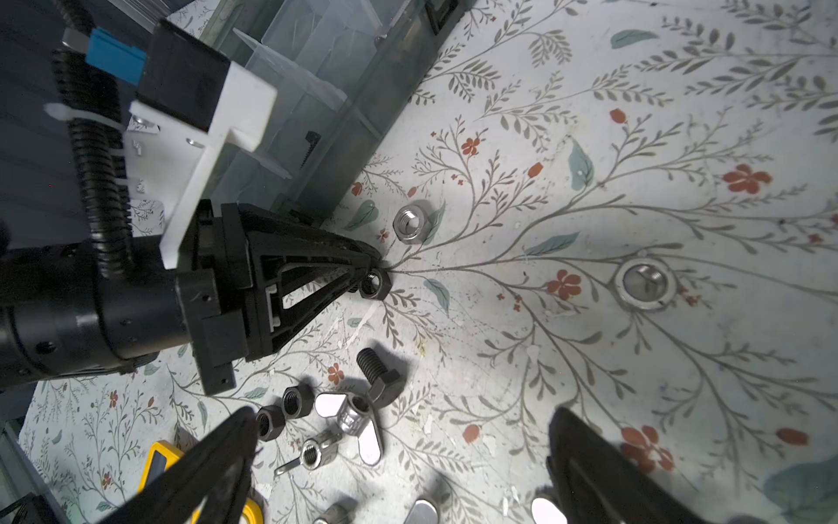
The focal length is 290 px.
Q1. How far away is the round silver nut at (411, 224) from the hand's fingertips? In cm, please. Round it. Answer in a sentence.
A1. The round silver nut at (411, 224) sits 14 cm from the gripper's fingertips.

